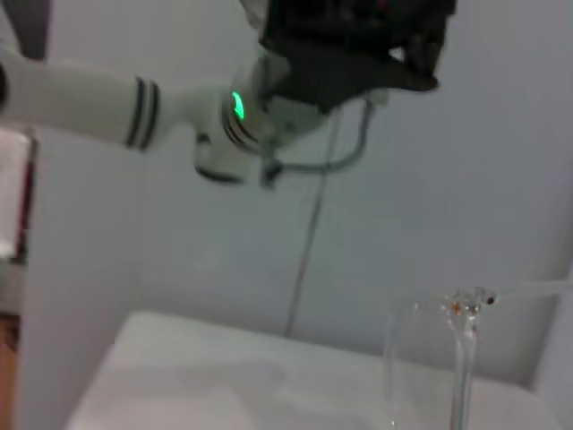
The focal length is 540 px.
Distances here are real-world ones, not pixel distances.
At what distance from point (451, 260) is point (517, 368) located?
0.215 meters

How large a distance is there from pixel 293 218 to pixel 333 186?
0.072 meters

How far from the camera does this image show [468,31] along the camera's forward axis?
0.711 metres

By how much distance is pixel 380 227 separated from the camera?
77.4 centimetres

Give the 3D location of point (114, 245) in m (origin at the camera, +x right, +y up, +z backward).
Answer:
(-0.246, -0.040, -0.752)

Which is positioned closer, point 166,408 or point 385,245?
point 166,408

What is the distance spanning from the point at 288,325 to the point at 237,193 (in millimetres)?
214

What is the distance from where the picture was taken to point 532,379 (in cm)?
81.6

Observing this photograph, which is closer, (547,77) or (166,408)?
(166,408)

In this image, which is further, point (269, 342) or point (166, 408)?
point (269, 342)

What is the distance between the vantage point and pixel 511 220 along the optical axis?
0.786 m

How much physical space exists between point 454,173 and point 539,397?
34.3cm

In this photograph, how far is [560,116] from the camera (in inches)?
29.60

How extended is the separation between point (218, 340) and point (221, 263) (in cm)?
11.1

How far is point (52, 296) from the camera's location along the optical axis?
2.498 feet

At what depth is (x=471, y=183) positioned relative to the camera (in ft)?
2.519

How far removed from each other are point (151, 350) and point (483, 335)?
0.492m

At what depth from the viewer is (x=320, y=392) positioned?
660 mm

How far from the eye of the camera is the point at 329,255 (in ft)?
2.553

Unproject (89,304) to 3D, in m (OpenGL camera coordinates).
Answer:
(-0.286, -0.122, -0.769)

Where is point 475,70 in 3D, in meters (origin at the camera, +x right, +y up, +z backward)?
(0.243, 0.195, -0.725)
